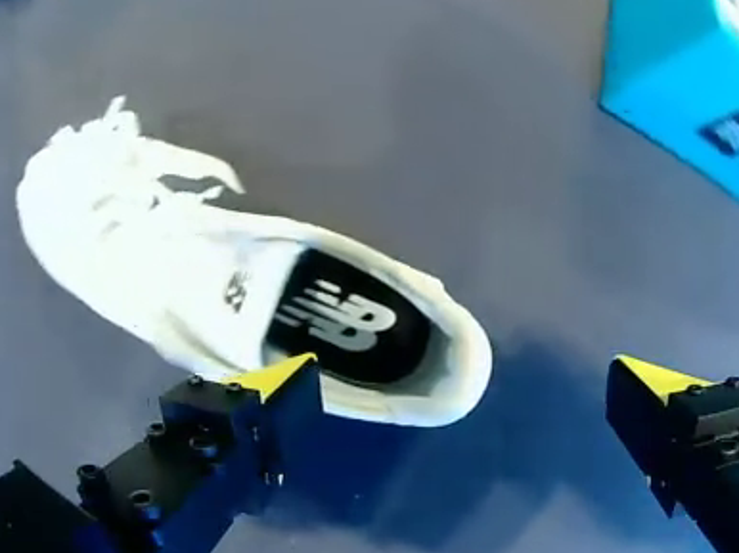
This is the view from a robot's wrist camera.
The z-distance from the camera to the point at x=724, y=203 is 11 inches.
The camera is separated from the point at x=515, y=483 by 10 inches.
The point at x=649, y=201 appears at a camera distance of 11 inches.
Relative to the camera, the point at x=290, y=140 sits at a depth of 10 inches.
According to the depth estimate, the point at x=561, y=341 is 10 inches from the camera.
